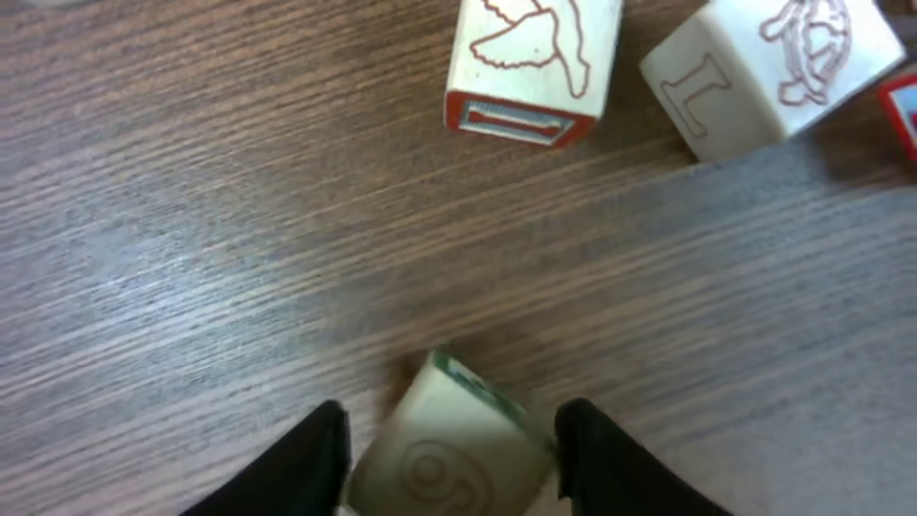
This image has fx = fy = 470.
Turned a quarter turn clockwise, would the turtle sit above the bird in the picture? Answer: no
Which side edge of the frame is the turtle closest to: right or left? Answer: right
